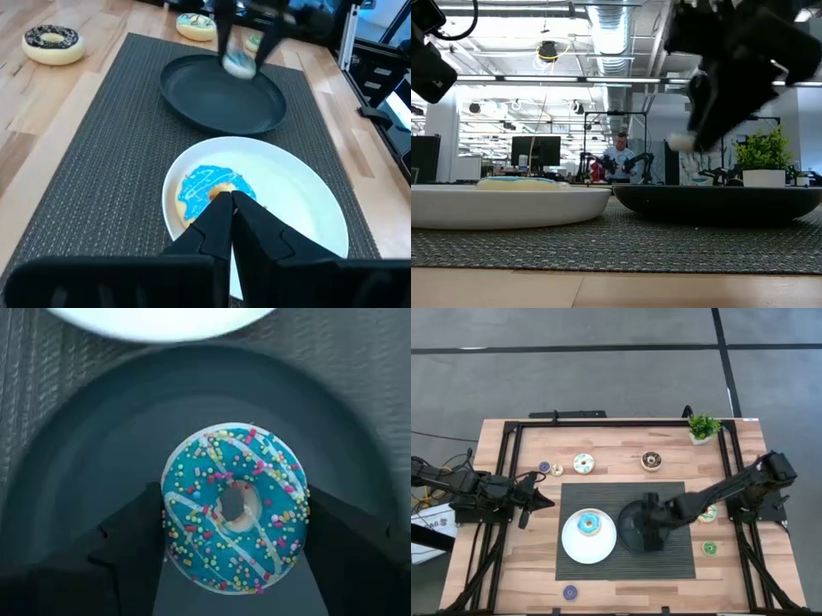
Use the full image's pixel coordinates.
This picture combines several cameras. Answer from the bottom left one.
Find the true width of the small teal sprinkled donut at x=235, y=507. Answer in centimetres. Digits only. 4.0
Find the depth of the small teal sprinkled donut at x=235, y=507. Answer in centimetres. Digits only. 9.3
